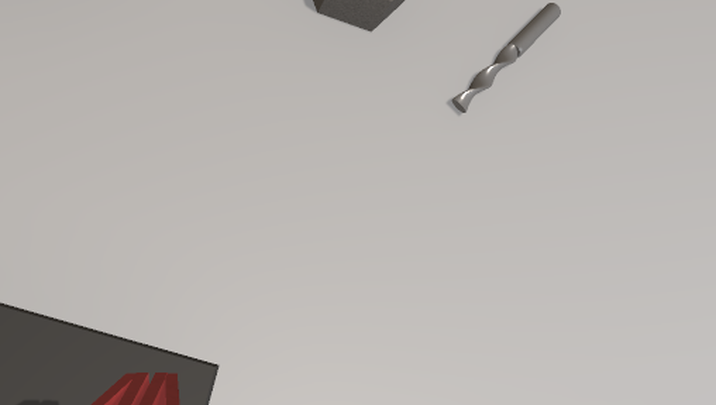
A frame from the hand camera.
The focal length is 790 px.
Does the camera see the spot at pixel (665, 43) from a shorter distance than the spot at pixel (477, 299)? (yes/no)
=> no
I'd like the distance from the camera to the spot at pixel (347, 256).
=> ~23 cm
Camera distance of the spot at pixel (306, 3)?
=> ~25 cm
